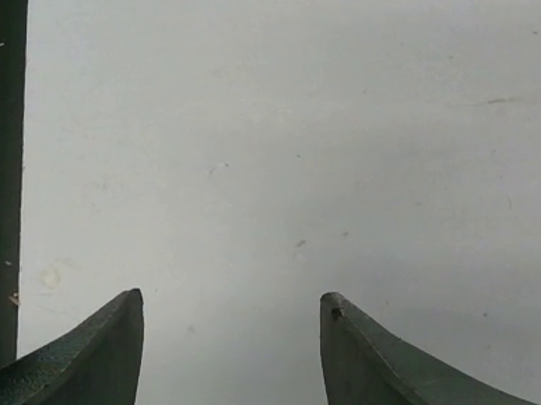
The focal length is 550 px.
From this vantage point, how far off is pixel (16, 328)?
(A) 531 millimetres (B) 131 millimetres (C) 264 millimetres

C

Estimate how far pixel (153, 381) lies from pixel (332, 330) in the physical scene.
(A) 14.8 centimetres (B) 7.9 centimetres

A

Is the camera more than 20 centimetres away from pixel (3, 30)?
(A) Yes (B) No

A

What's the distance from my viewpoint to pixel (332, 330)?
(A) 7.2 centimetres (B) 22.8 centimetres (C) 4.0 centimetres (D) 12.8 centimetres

D

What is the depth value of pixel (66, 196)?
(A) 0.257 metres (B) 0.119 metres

A

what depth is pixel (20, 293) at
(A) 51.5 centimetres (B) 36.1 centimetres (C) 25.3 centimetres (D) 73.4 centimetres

C

